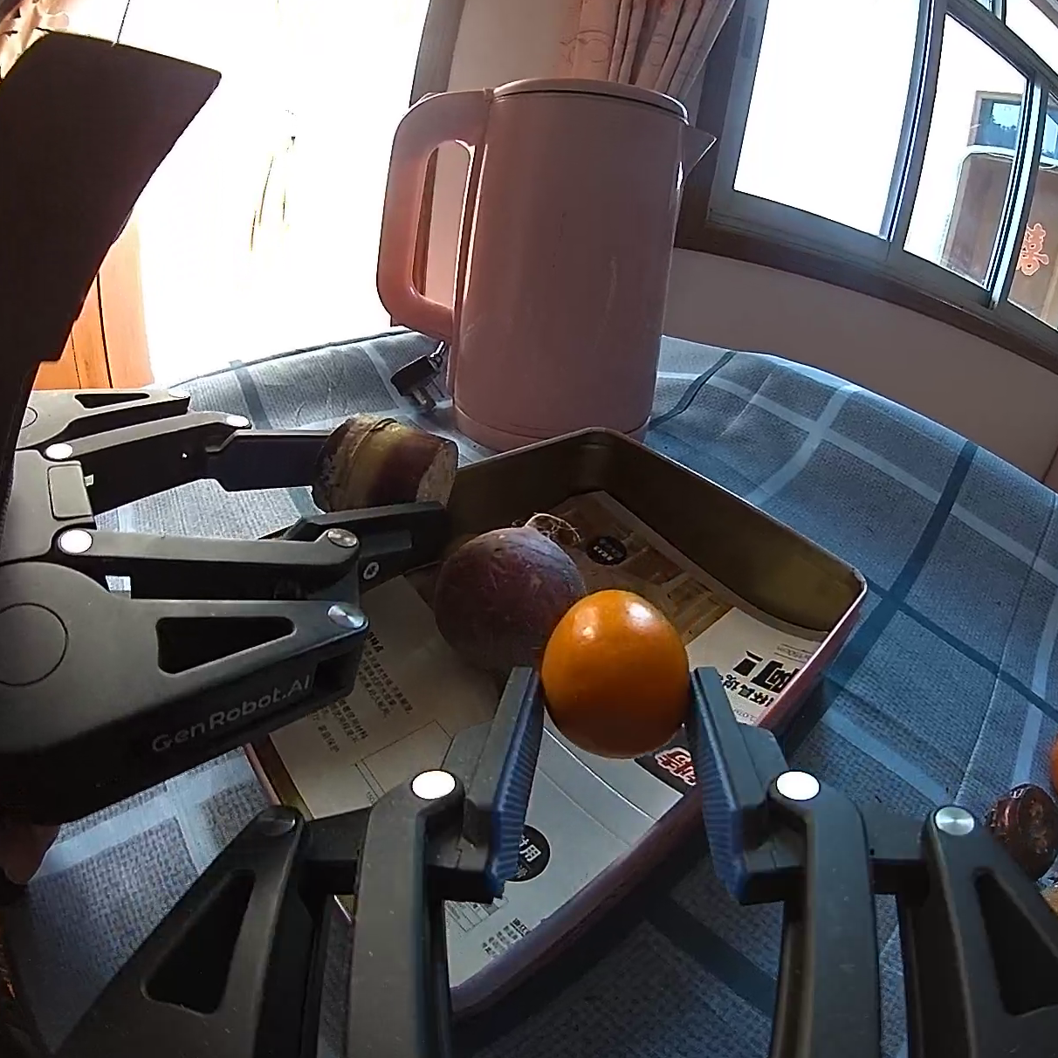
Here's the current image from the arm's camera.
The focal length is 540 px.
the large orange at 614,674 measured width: 32 mm.
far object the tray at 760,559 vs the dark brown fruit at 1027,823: The tray.
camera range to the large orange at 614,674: 108 mm.
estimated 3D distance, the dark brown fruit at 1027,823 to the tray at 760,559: 158 mm.
